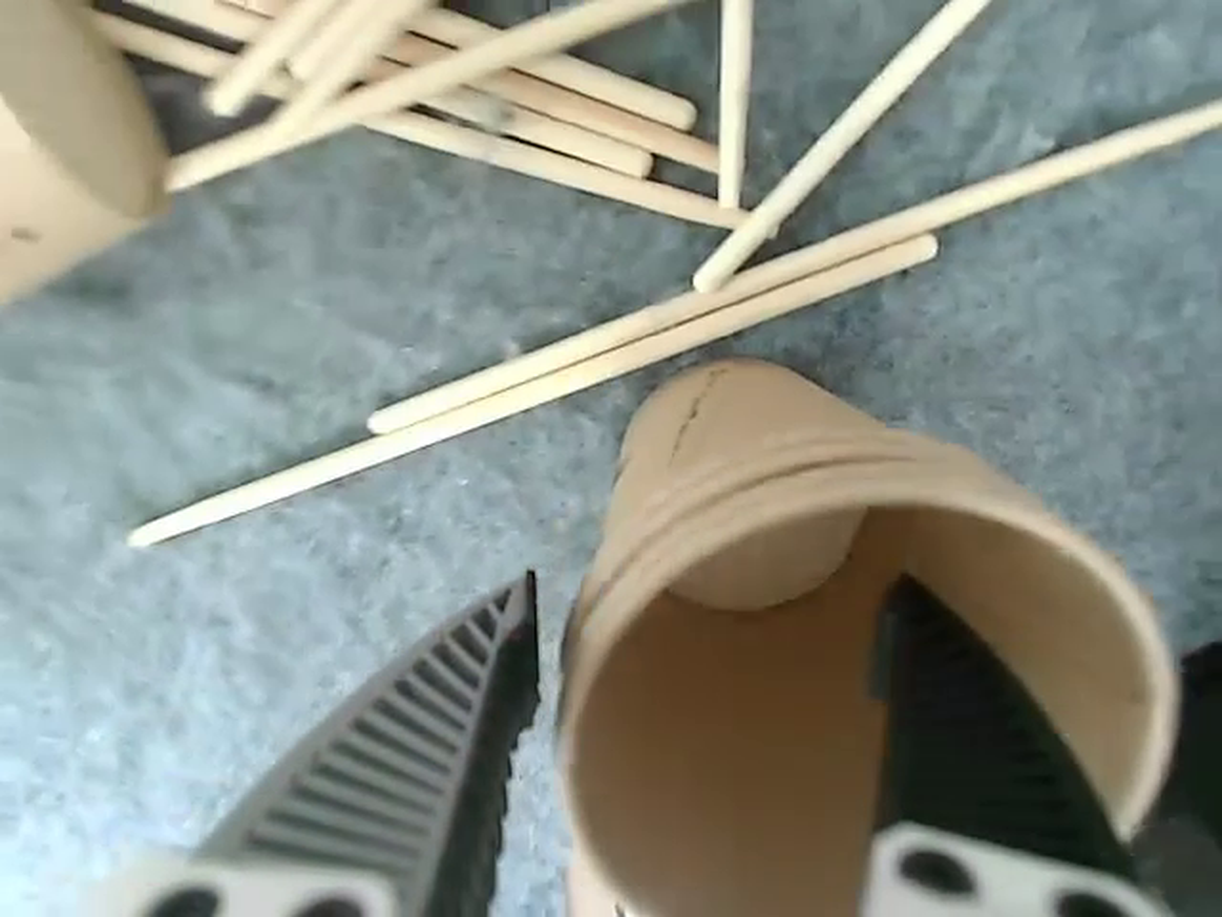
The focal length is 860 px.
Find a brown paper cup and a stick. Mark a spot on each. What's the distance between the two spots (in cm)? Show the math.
Brown paper cup: pixel (722, 725), depth ≈ 16.2 cm
Stick: pixel (325, 469), depth ≈ 19.9 cm
Gap across the image ≈ 9.9 cm
Depth gap = 19.9 - 16.2 = 3.7 cm
Total distance = sqrt(gap across the image^2 + depth gap^2) = sqrt(9.9^2 + 3.7^2) = 10.6 cm
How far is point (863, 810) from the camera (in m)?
0.138
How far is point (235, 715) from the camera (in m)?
0.228
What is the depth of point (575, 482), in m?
0.204
